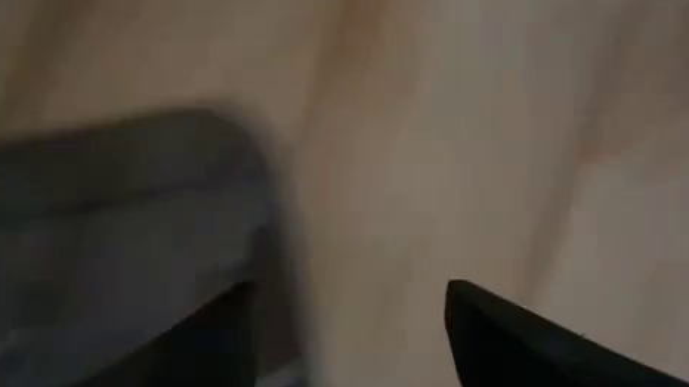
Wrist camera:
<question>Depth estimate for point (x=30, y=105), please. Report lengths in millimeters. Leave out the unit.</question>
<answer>211</answer>
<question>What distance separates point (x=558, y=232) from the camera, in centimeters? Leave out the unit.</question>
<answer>23.1</answer>
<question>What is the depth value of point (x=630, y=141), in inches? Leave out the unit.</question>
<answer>9.5</answer>
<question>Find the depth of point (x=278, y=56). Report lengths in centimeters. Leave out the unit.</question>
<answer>22.6</answer>
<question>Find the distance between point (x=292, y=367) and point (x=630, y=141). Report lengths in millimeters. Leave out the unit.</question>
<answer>194</answer>
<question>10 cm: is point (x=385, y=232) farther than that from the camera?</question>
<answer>Yes.</answer>
